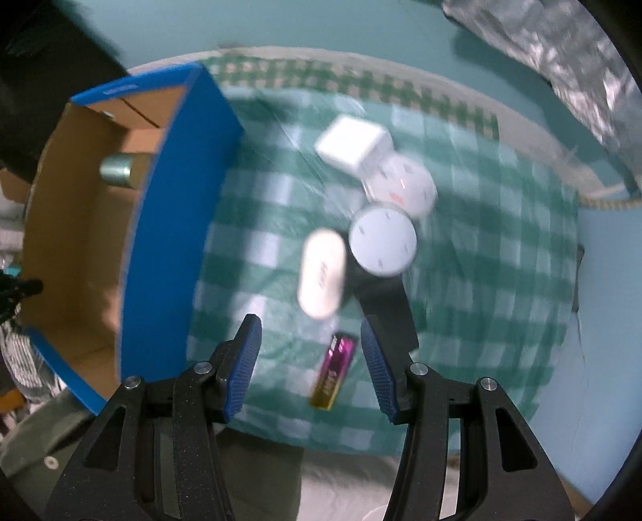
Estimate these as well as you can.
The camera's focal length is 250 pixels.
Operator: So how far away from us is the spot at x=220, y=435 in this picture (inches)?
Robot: 9.2 in
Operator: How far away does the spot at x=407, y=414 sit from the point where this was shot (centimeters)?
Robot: 5.8 cm
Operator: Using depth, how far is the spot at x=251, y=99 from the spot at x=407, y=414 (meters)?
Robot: 0.306 m
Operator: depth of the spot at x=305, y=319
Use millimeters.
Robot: 226 mm
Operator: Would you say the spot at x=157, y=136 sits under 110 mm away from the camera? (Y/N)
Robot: N
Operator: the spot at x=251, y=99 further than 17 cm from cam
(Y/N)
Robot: Y
